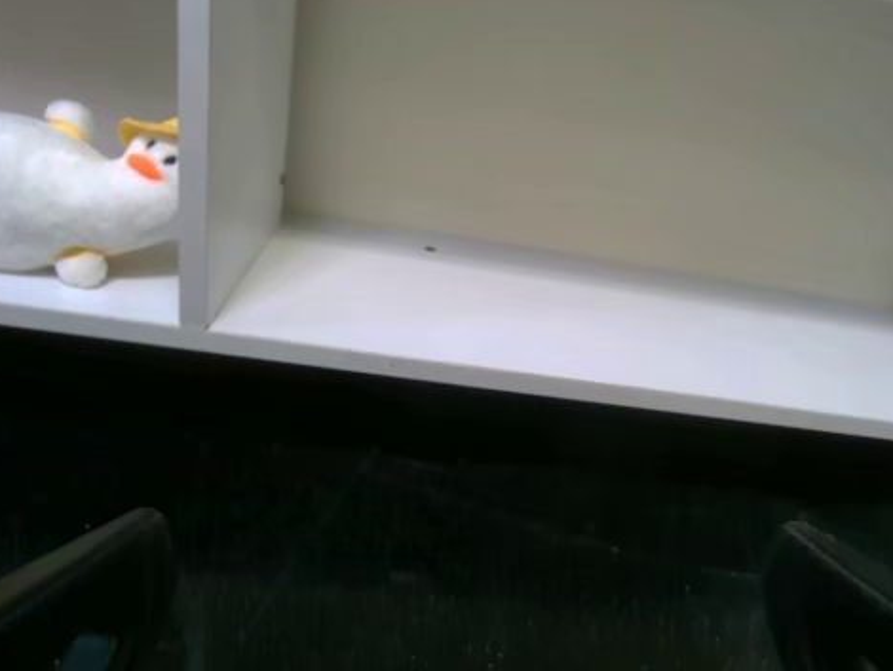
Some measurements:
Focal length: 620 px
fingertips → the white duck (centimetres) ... 27.8
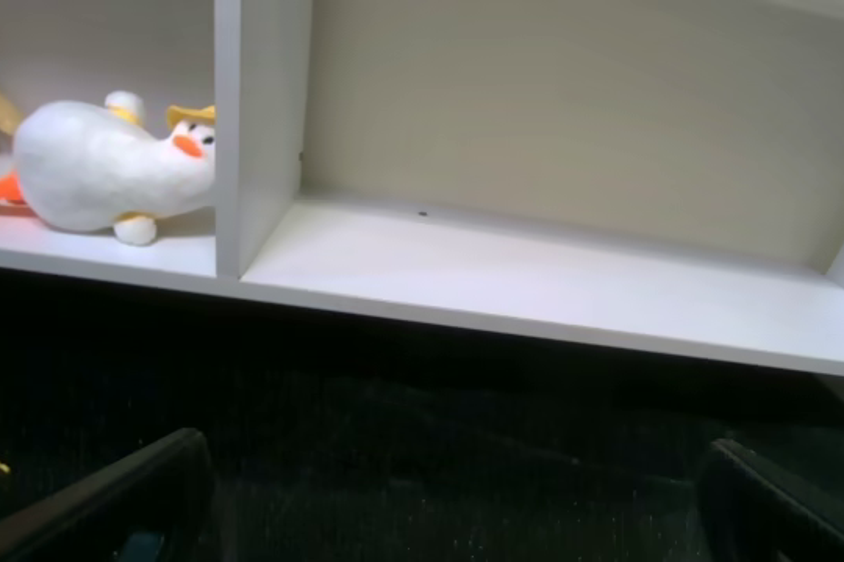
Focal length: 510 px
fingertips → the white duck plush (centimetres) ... 27.7
